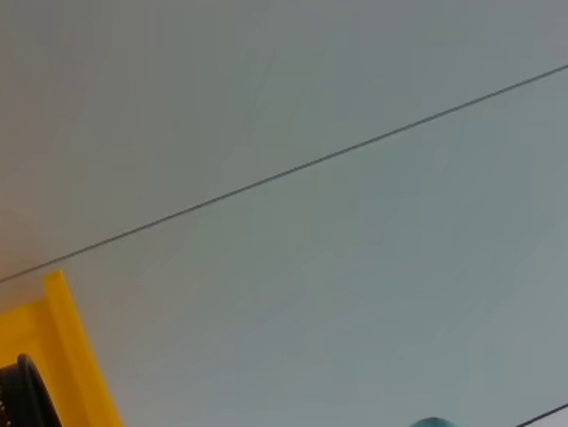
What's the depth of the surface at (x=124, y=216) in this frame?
It's 52.0 cm away.
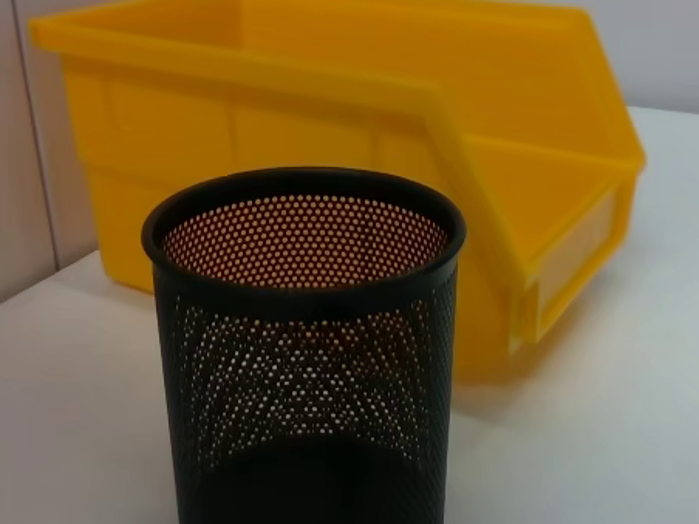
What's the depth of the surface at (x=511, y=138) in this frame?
It's 43.6 cm away.
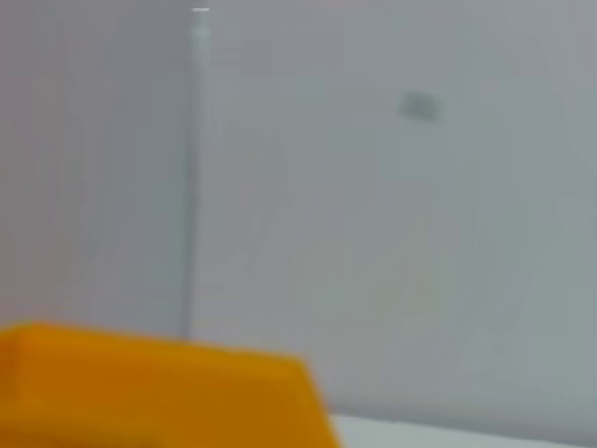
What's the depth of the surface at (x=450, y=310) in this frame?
It's 81.8 cm away.
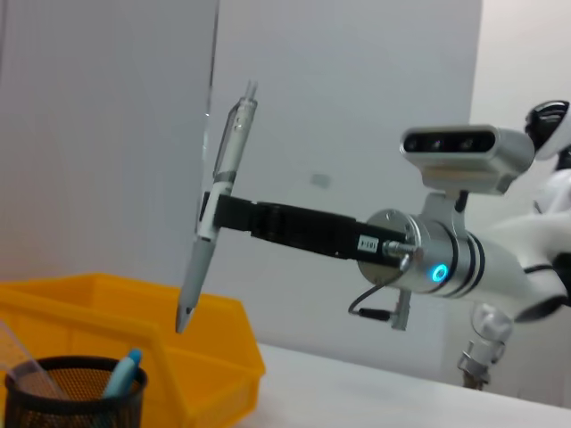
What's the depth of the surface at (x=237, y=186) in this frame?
It's 86.7 cm away.
